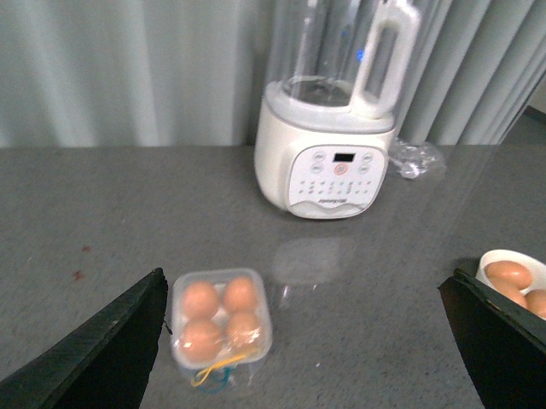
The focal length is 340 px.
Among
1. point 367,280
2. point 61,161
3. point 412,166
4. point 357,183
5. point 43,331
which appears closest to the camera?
point 43,331

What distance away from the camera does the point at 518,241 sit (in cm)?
60.0

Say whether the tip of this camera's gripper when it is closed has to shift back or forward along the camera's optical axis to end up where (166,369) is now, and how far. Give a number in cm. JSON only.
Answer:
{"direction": "forward", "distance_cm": 24.9}

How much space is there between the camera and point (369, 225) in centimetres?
58.9

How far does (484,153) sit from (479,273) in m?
0.541

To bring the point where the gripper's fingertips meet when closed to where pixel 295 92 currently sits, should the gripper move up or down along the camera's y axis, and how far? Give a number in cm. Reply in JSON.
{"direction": "up", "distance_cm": 19.9}

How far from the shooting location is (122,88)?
625 millimetres

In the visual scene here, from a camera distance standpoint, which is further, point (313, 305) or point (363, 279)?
point (363, 279)

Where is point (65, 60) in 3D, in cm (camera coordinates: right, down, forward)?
(-35.3, -25.4, 57.5)

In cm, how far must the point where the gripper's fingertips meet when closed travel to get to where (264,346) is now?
27.2

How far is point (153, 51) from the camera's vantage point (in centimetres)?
59.8

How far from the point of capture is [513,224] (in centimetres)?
64.0

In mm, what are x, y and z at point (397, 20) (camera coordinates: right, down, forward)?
(160, -243, 433)

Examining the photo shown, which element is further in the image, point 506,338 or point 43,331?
point 43,331

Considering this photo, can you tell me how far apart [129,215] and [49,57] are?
0.307 meters

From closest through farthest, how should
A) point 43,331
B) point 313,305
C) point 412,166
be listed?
point 43,331 → point 313,305 → point 412,166

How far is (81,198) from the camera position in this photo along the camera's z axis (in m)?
0.547

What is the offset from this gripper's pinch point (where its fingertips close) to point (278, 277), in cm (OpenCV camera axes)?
(0.0, 7.2, 36.9)

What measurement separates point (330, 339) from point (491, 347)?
0.346m

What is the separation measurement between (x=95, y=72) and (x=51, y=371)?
2.170 feet

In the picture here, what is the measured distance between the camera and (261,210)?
0.581 metres

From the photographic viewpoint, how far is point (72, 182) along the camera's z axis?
0.577 m

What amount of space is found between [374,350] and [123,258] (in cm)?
34.2

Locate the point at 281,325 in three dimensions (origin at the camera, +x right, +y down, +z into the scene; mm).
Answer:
(11, 140, 411)

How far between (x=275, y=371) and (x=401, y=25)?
446 millimetres

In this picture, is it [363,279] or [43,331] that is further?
[363,279]

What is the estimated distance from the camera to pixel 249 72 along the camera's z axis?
2.164 ft
